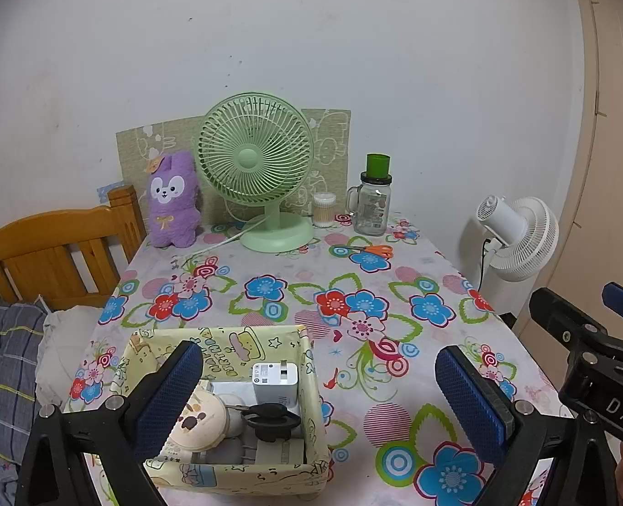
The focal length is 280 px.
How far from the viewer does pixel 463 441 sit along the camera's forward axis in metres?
0.230

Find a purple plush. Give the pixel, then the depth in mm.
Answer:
(174, 200), 560 mm

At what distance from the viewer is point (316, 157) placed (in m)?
0.674

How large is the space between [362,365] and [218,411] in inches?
7.51

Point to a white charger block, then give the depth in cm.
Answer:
(274, 383), 25.3 cm

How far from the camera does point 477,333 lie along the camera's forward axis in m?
0.375

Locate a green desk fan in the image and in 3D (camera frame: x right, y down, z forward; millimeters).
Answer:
(256, 173), at (-93, -135, 456)

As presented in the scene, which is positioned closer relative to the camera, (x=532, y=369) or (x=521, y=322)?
(x=532, y=369)

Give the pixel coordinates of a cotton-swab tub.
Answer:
[324, 210]

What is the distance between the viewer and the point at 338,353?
0.358 metres

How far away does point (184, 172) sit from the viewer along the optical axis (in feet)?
1.876

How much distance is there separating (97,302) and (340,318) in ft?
2.542

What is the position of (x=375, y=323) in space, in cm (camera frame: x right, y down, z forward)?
(9.7, 10.6, 40.8)

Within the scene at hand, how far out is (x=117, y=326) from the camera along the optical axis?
38.2 cm

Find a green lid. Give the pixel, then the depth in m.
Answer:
[378, 166], 0.573 m

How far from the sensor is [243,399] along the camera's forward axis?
283 mm

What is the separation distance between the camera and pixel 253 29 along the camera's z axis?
18.82 inches

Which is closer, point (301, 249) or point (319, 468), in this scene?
point (319, 468)

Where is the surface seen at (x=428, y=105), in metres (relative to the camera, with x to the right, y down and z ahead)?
(0.313, -0.403, 0.639)

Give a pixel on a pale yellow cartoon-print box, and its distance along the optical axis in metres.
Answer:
(241, 476), 0.144 metres

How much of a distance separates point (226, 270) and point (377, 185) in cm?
36.3

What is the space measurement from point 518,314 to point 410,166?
1132 mm

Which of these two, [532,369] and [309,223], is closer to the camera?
[532,369]
